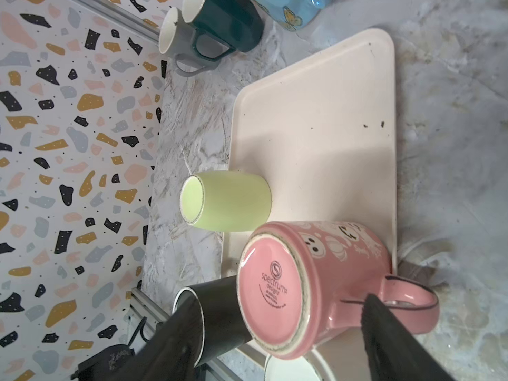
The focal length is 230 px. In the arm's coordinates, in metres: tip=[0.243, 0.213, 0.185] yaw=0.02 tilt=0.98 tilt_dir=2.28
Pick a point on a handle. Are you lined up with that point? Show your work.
Handle: at (409, 299)
Where the gripper would land if lowered vertically: (406, 264)
Gap right in the picture: about 0.013 m
Gap up in the picture: about -0.017 m
Picture right, in the arm's axes = (cos(yaw), sin(yaw)) = (cos(0.02), sin(0.02)) = (1.000, 0.020)
Picture up, in the arm's axes = (-sin(yaw), cos(yaw)) = (-0.020, 1.000)
Move = gap right * picture right + gap up * picture up = 0.013 * (1.000, 0.020) + (-0.017) * (-0.020, 1.000) = (0.013, -0.017) m
Goal = tip + move = (0.243, 0.213) + (0.013, -0.017) = (0.256, 0.196) m
Distance to move = sqrt(0.013^2 + (-0.017)^2) = 0.021 m
Lined up (within 0.02 m)? 0.021 >= 0.02, so no
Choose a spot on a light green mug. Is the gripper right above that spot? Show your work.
Light green mug: at (225, 198)
Where the gripper would land if lowered vertically: (406, 264)
Gap right in the picture: about -0.174 m
Gap up in the picture: about 0.065 m
Picture right, in the arm's axes = (cos(yaw), sin(yaw)) = (cos(0.02), sin(0.02)) = (1.000, 0.020)
Picture up, in the arm's axes = (-sin(yaw), cos(yaw)) = (-0.020, 1.000)
Move = gap right * picture right + gap up * picture up = -0.174 * (1.000, 0.020) + 0.065 * (-0.020, 1.000) = (-0.175, 0.062) m
Goal = tip + move = (0.243, 0.213) + (-0.175, 0.062) = (0.068, 0.275) m
Distance to move = sqrt((-0.175)^2 + 0.062^2) = 0.186 m
Lined up (within 0.02 m)? 0.186 >= 0.02, so no
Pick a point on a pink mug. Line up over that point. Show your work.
Pink mug: at (312, 266)
Where the gripper would land if lowered vertically: (406, 264)
Gap right in the picture: about -0.020 m
Gap up in the picture: about 0.007 m
Picture right, in the arm's axes = (cos(yaw), sin(yaw)) = (cos(0.02), sin(0.02)) = (1.000, 0.020)
Picture up, in the arm's axes = (-sin(yaw), cos(yaw)) = (-0.020, 1.000)
Move = gap right * picture right + gap up * picture up = -0.020 * (1.000, 0.020) + 0.007 * (-0.020, 1.000) = (-0.020, 0.007) m
Goal = tip + move = (0.243, 0.213) + (-0.020, 0.007) = (0.223, 0.220) m
Distance to move = sqrt((-0.020)^2 + 0.007^2) = 0.021 m
Already lined up (within 0.02 m)? 0.021 >= 0.02, so no
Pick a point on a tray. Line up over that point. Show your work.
Tray: at (312, 121)
Where the gripper would land if lowered vertically: (406, 264)
Gap right in the picture: about -0.092 m
Gap up in the picture: about 0.160 m
Picture right, in the arm's axes = (cos(yaw), sin(yaw)) = (cos(0.02), sin(0.02)) = (1.000, 0.020)
Picture up, in the arm's axes = (-sin(yaw), cos(yaw)) = (-0.020, 1.000)
Move = gap right * picture right + gap up * picture up = -0.092 * (1.000, 0.020) + 0.160 * (-0.020, 1.000) = (-0.095, 0.158) m
Goal = tip + move = (0.243, 0.213) + (-0.095, 0.158) = (0.148, 0.371) m
Distance to move = sqrt((-0.095)^2 + 0.158^2) = 0.184 m
Already lined up (within 0.02 m)? 0.184 >= 0.02, so no
